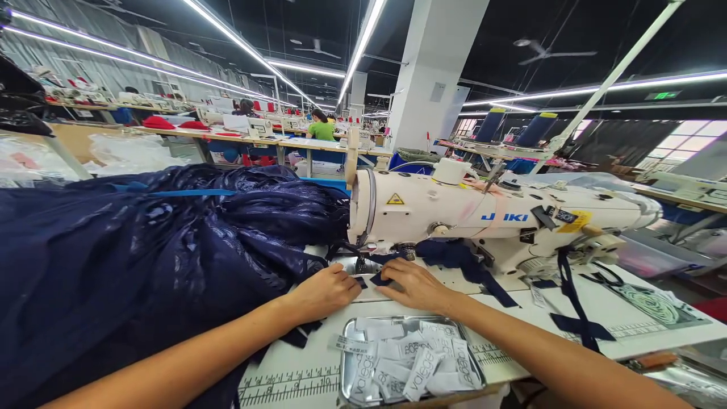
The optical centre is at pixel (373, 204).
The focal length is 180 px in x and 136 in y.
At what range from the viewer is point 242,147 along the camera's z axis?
1788mm

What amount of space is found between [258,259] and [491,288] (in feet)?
1.35

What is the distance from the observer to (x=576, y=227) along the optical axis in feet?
0.88

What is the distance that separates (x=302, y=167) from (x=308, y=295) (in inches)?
103.09

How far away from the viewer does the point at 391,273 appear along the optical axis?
0.29 meters

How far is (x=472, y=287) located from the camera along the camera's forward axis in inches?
13.39

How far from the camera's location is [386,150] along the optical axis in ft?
6.68

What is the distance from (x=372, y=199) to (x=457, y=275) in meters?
0.31

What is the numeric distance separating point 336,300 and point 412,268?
12.9 centimetres

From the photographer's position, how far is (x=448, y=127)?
8.807 feet

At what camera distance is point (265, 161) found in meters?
2.84

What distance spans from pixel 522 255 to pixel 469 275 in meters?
0.11

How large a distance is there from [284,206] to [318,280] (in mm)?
177

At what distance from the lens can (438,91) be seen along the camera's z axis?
2.21m

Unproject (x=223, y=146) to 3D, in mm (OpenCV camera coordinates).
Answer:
(-1459, -757, 1758)

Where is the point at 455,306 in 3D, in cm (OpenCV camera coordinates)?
(11.1, 18.0, 24.1)

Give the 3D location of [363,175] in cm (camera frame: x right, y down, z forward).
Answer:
(-1.1, -4.5, 21.1)

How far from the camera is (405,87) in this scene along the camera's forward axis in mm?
2208
